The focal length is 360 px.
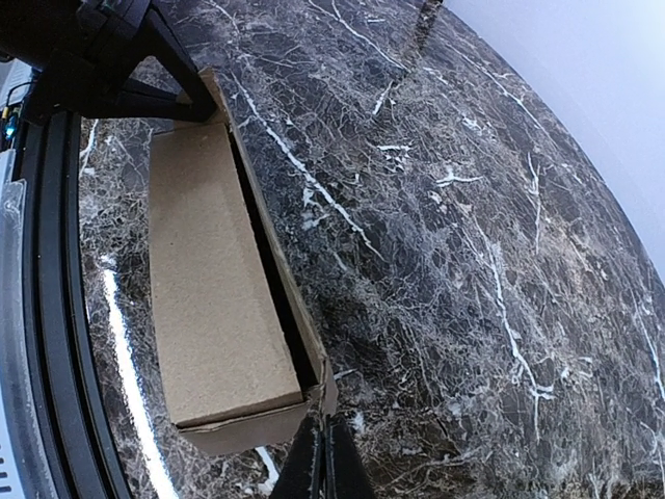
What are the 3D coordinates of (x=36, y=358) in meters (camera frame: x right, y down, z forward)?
(-0.214, 0.081, 0.199)

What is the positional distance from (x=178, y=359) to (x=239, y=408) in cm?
3.0

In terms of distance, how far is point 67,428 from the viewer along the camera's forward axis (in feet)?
0.605

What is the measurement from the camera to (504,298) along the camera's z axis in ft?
0.999

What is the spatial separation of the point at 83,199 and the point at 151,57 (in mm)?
223

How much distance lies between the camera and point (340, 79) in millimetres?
407

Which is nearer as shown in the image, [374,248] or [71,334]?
[71,334]

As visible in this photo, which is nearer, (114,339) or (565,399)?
(114,339)

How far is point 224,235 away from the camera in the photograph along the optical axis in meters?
0.155

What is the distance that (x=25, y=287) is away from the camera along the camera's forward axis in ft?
0.719

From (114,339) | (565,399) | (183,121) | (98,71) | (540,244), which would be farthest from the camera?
(540,244)

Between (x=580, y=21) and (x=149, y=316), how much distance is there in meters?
0.744

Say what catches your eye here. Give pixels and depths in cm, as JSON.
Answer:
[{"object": "box", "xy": [208, 291], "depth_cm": 13.8}]

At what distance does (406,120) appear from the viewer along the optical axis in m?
0.393

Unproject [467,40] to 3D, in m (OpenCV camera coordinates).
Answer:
(0.278, -0.405, 0.566)

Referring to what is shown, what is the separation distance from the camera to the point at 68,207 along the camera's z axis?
260 mm

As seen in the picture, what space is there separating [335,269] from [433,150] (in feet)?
0.643

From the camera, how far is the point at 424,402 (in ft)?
0.812
